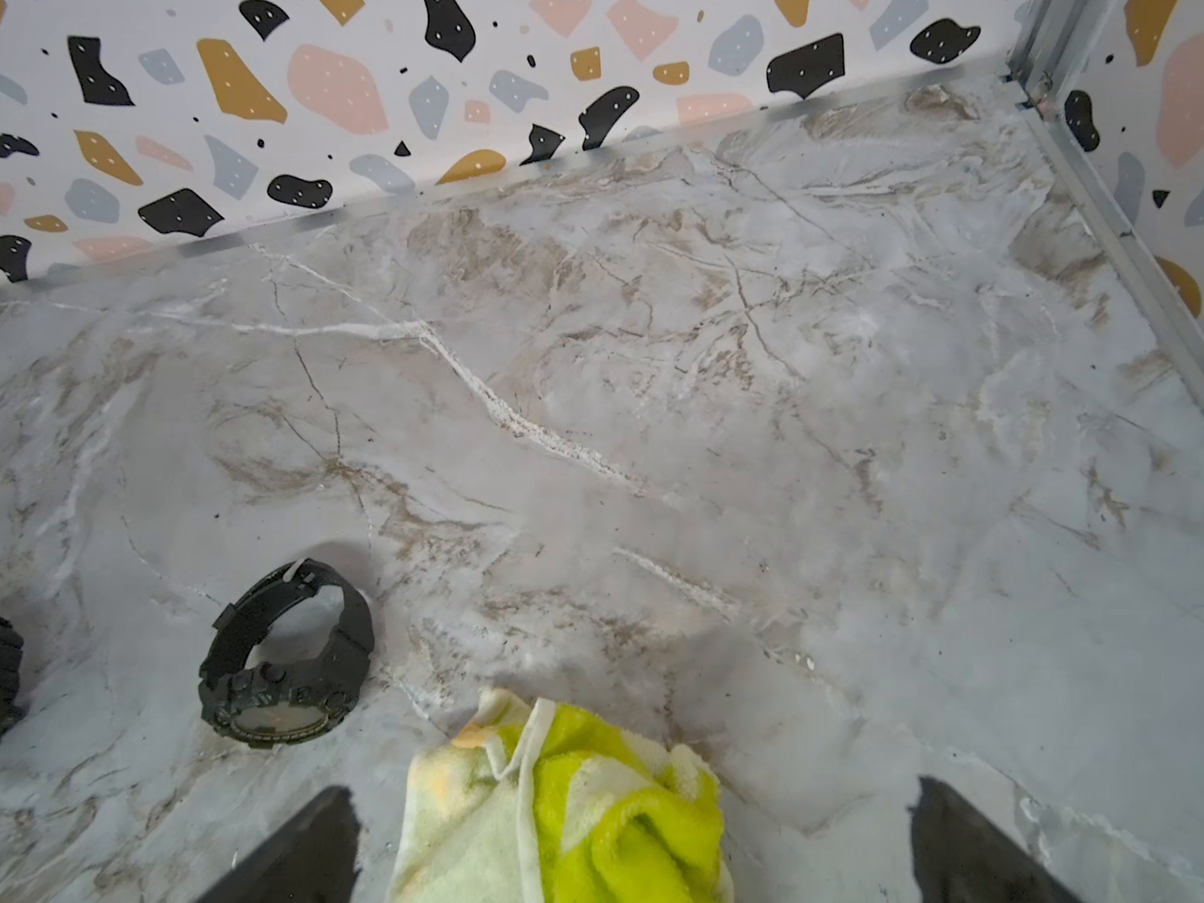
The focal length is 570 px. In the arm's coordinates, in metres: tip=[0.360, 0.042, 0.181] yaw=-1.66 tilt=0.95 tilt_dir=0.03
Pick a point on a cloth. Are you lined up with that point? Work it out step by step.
Cloth: at (562, 890)
Spot straight below the gripper: (686, 810)
Error right in the image ≈ -0.039 m
Error up in the image ≈ -0.021 m
Image right, in the arm's axes = (cos(yaw), sin(yaw)) = (cos(-1.66), sin(-1.66)) = (-0.089, -0.996)
Image up, in the arm's axes = (-sin(yaw), cos(yaw)) = (0.996, -0.089)
Move = error right × image right + error up × image up = -0.039 × (-0.089, -0.996) + (-0.021) × (0.996, -0.089) = (-0.017, 0.041) m
New position = tip + move = (0.360, 0.042) + (-0.017, 0.041) = (0.343, 0.083) m
Length of the move = √((-0.017)² + 0.041²) = 0.044 m
Lined up (within 0.02 m)? 0.044 ≥ 0.02, so no
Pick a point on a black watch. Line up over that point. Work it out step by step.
Black watch: at (270, 704)
Spot straight below the gripper: (686, 810)
Error right in the image ≈ -0.178 m
Error up in the image ≈ 0.035 m
Image right, in the arm's axes = (cos(yaw), sin(yaw)) = (cos(-1.66), sin(-1.66)) = (-0.089, -0.996)
Image up, in the arm's axes = (-sin(yaw), cos(yaw)) = (0.996, -0.089)
Move = error right × image right + error up × image up = -0.178 × (-0.089, -0.996) + 0.035 × (0.996, -0.089) = (0.051, 0.174) m
New position = tip + move = (0.360, 0.042) + (0.051, 0.174) = (0.411, 0.216) m
Length of the move = √(0.051² + 0.174²) = 0.181 m
Lined up before the move (within 0.02 m)? 0.181 ≥ 0.02, so no
